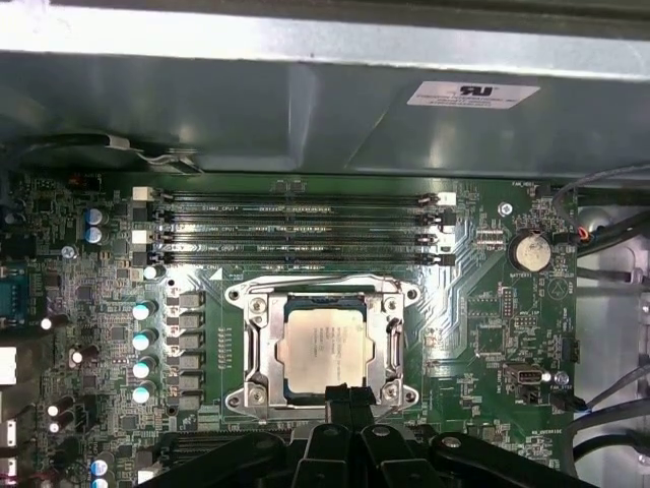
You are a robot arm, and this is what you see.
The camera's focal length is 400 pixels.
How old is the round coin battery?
The photo can't show the battery's age, so I can't tell.

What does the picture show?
A black gripper reaches over a green computer motherboard with a processor, memory slots and a coin battery, inside a metal case.

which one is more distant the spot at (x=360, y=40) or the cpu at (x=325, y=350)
The cpu at (x=325, y=350)

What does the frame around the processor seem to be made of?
It seems to be made of shiny silver metal.

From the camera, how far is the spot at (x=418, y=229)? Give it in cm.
21.5 centimetres

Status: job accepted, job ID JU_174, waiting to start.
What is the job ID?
JU_174

